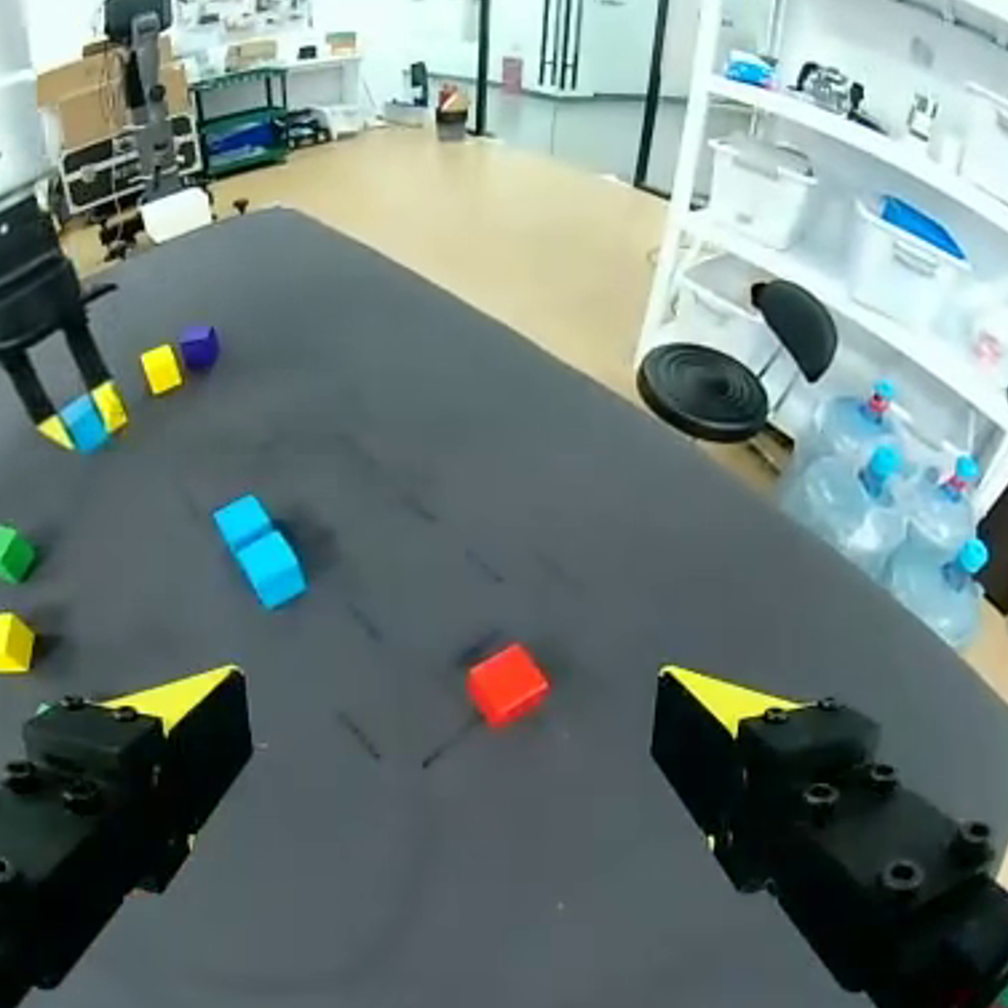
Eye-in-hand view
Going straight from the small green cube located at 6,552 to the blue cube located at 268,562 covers 22.0 cm.
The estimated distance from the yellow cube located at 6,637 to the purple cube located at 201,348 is 32.5 cm.
